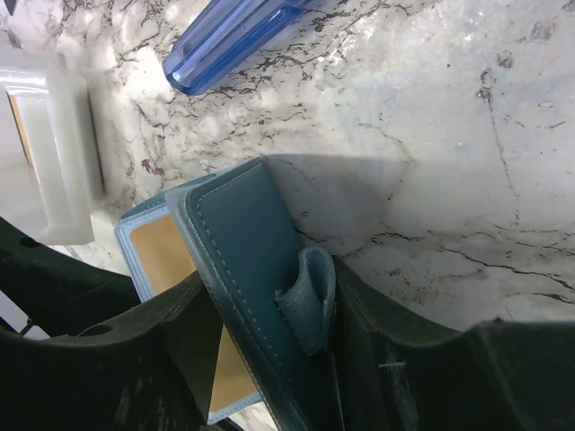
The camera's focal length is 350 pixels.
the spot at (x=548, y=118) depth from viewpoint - 8.7 cm
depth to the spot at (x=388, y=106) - 11.2 cm
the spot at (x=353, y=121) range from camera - 12.2 cm
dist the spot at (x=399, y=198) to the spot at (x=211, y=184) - 6.4 cm
